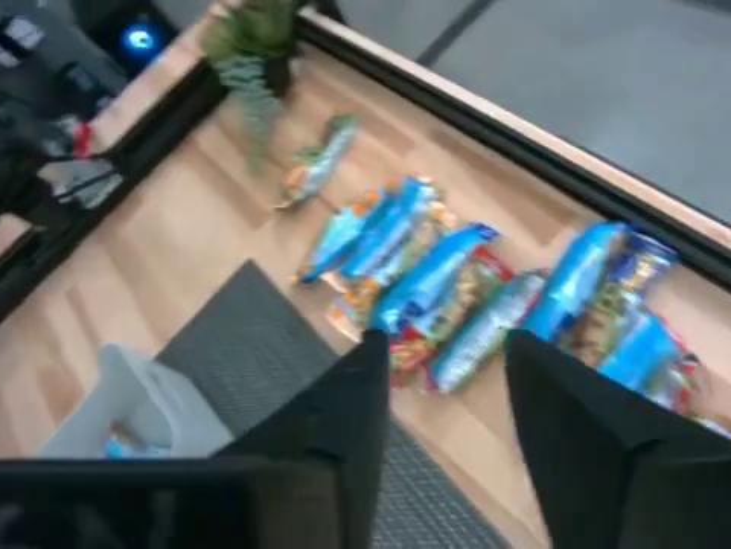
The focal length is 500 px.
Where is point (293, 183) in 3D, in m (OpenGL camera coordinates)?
(-0.070, 0.089, -0.498)

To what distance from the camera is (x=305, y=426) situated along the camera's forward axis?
0.217ft

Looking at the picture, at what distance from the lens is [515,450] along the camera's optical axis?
34.0 cm

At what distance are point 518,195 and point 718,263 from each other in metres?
0.160

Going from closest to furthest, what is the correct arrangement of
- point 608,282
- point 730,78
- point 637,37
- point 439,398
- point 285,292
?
point 608,282
point 439,398
point 285,292
point 730,78
point 637,37

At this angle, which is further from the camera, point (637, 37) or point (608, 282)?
point (637, 37)

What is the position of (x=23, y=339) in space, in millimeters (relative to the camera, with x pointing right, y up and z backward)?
(-394, -75, -609)

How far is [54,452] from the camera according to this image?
1.492 feet

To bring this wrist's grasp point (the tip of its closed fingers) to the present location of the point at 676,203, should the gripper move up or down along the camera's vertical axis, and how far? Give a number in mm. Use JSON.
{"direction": "up", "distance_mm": 72}

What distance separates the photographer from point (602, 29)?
1456 mm

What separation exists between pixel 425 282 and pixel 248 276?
19.6cm

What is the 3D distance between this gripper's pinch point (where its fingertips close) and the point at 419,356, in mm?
275

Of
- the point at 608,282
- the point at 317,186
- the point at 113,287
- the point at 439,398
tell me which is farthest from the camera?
the point at 113,287

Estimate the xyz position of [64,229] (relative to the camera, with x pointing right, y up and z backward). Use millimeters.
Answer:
(-358, 54, -625)

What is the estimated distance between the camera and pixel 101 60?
5.485ft

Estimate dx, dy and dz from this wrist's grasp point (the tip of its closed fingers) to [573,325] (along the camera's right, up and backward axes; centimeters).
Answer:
(12.6, -1.8, -23.1)

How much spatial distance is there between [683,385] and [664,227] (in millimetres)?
116

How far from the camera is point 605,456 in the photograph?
6.4 centimetres

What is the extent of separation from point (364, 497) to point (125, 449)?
0.453m

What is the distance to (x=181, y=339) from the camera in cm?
50.9

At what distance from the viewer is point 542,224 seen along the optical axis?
15.65 inches

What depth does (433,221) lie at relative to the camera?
1.377ft

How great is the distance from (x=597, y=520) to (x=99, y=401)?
1.575 feet

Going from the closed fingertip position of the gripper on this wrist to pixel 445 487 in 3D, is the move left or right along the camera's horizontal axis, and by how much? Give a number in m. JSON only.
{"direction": "right", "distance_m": 0.037}

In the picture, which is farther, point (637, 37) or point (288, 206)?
point (637, 37)

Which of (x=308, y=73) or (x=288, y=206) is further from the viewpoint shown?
(x=308, y=73)

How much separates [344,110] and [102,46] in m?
1.573
